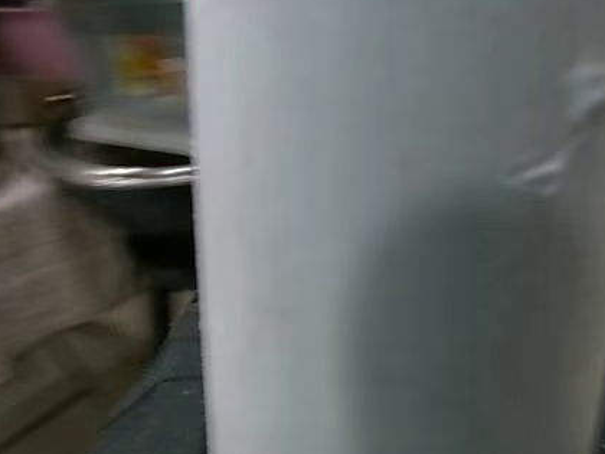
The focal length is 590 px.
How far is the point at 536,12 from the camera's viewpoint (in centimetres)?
4.9

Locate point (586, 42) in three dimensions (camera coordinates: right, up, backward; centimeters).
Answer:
(2.4, 1.6, -5.0)

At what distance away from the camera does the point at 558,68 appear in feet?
0.165

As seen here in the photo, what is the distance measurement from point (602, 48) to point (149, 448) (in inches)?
2.25

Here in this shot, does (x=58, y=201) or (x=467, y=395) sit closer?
(x=467, y=395)

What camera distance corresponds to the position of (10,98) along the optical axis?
768mm

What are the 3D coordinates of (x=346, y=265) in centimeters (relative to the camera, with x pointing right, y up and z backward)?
(0.4, -0.4, -5.6)

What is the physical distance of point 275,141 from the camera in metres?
0.056

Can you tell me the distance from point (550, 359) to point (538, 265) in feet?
0.033

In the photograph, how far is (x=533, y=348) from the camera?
5.7 centimetres

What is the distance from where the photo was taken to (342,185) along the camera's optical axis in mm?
54

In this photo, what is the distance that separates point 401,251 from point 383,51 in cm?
1.8

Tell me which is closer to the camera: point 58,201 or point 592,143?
point 592,143

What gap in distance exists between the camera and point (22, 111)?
76.2cm

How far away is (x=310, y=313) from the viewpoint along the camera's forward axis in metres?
0.058

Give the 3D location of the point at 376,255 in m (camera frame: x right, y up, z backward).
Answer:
(0.007, -0.003, -0.055)

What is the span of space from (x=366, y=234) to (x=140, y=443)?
0.032 m

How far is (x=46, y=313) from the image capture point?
0.782m

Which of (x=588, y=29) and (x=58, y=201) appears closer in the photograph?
(x=588, y=29)
